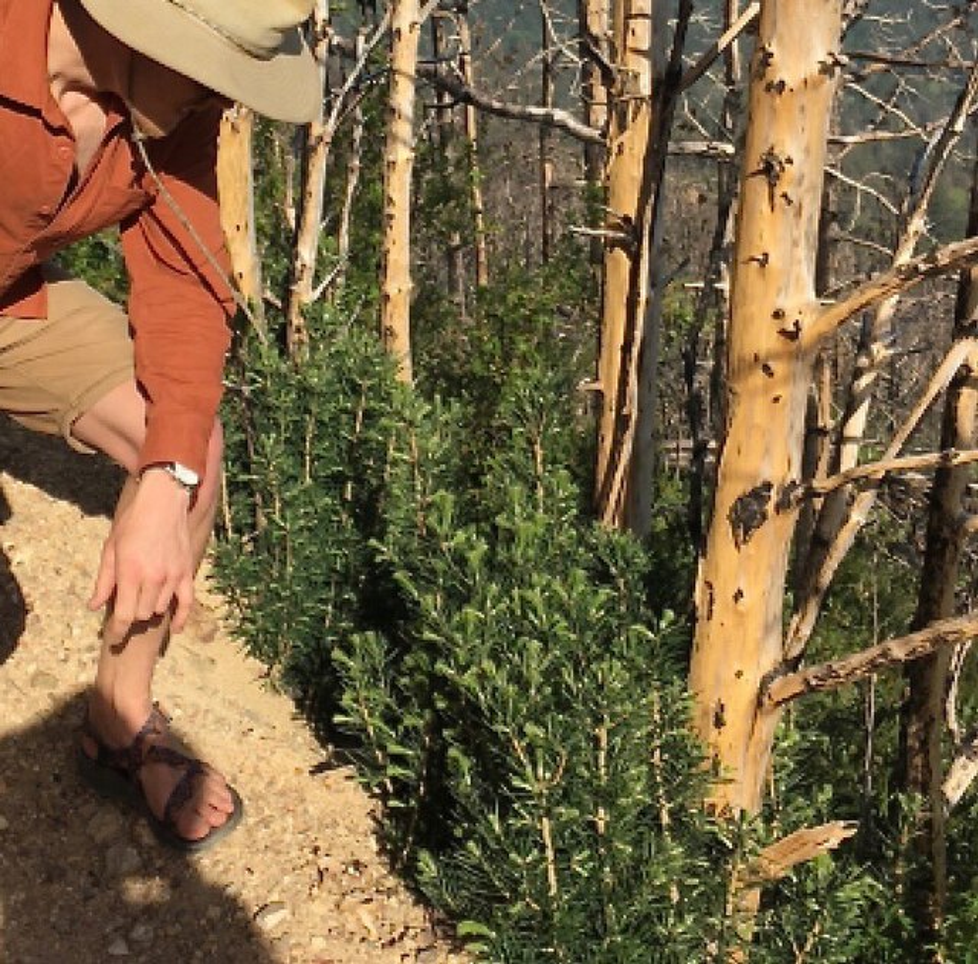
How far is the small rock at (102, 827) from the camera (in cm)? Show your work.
Edges: (120, 813), (95, 842)
True span ≈ 9.1 cm
Span in the image = √((120 − 95)² + (842 − 813)²) = 38 px
Focal length ≈ 1100 px
Distance from the camera = focal length × true span / span in the image = 1100 × 9.1 / 38 = 263.4 cm
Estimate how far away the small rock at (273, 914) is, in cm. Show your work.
Edges: (257, 925), (286, 904)
True span ≈ 8.4 cm
Span in the image = √((286 − 257)² + (925 − 904)²) = 36 px
Distance from the camera = focal length × true span / span in the image = 1100 × 8.4 / 36 = 256.7 cm
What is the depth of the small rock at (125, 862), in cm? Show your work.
Edges: (105, 860), (141, 860)
True span ≈ 8.7 cm
Span in the image = 141 − 105 = 36 px
Distance from the camera = focal length × true span / span in the image = 1100 × 8.7 / 36 = 265.8 cm
